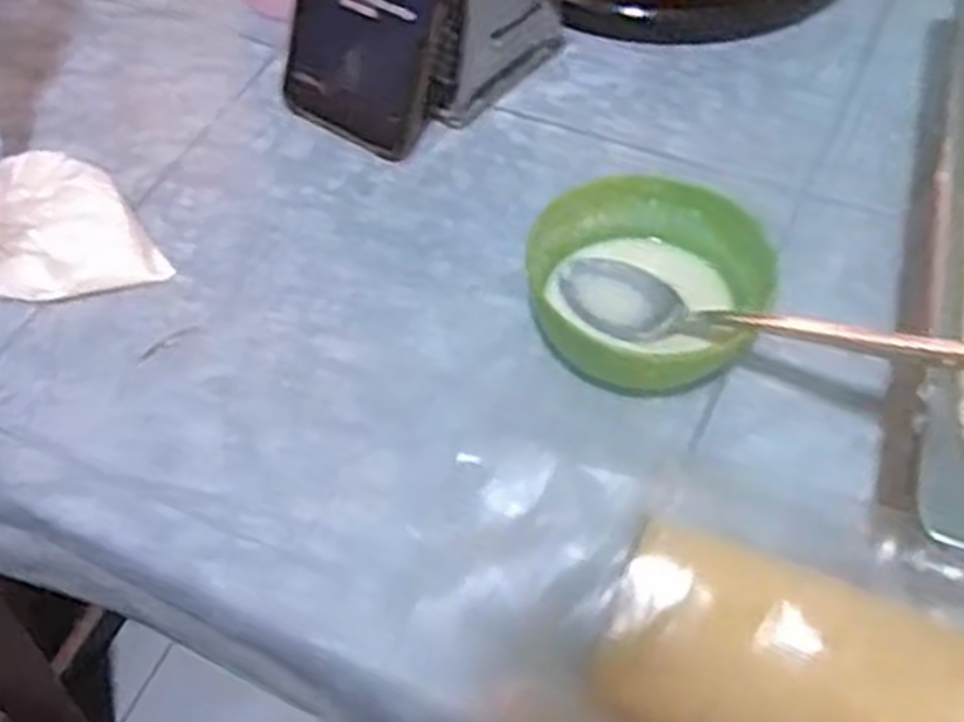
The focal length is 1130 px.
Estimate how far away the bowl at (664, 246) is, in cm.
45.1
